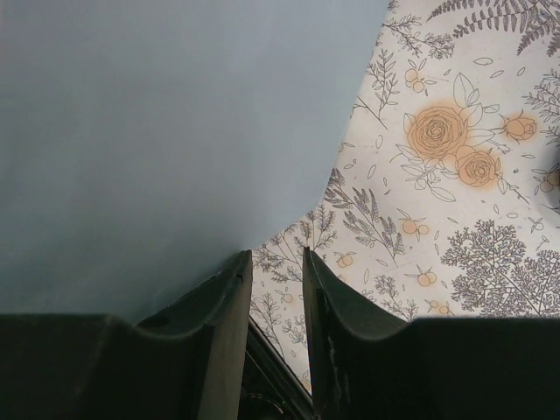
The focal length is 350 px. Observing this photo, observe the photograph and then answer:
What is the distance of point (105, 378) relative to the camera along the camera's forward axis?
1.31 inches

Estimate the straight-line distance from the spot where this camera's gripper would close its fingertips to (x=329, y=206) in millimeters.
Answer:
160

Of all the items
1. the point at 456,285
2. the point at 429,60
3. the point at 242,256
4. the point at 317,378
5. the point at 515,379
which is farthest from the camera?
the point at 456,285

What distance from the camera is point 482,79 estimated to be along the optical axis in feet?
0.82

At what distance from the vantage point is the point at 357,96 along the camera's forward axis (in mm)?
274

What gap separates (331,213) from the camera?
301 mm

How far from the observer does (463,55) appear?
0.822ft

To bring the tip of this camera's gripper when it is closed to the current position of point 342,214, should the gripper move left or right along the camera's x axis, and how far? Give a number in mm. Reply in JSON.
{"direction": "right", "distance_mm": 55}

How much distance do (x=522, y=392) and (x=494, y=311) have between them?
29.9cm

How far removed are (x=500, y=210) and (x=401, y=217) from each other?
2.87 inches

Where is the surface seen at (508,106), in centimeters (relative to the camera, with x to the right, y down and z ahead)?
(16.7, -7.9, 24.8)

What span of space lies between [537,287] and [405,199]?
0.399 feet

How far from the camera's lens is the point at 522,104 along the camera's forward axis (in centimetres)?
24.6

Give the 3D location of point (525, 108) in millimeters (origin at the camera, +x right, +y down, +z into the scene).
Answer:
(177, -76, 246)

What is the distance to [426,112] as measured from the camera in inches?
10.42

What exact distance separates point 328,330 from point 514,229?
25.5cm

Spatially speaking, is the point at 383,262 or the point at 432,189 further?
the point at 383,262

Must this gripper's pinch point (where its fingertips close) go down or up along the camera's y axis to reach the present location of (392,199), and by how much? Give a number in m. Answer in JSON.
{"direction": "up", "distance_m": 0.031}

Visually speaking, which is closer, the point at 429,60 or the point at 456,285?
the point at 429,60

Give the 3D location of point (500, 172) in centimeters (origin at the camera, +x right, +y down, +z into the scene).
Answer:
(16.7, -3.1, 25.8)

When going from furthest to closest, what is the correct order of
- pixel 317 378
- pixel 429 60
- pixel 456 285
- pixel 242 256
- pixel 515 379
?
1. pixel 456 285
2. pixel 429 60
3. pixel 242 256
4. pixel 317 378
5. pixel 515 379

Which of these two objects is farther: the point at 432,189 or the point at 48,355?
the point at 432,189

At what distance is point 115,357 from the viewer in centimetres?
3.5

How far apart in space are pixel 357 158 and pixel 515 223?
0.13m

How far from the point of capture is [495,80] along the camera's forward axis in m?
0.25

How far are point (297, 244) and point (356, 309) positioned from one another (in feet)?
0.76

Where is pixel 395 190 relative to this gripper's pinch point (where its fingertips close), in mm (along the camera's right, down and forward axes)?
(96, -38, 133)
